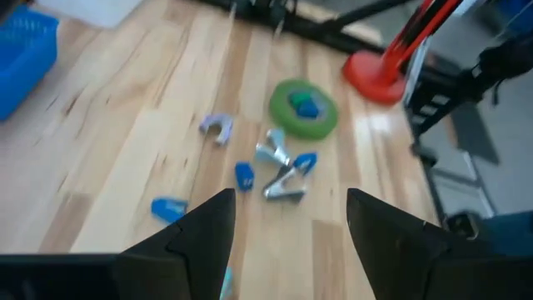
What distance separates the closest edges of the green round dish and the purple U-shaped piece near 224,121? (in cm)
7.1

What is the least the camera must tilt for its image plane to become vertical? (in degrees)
51

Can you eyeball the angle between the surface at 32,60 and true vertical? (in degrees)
10

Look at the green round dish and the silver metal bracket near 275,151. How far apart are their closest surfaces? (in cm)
1.0

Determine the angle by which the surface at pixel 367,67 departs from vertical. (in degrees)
88

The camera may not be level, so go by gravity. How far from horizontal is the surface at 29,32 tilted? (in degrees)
80

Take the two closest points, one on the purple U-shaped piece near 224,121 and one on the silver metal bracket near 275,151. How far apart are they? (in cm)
4.1

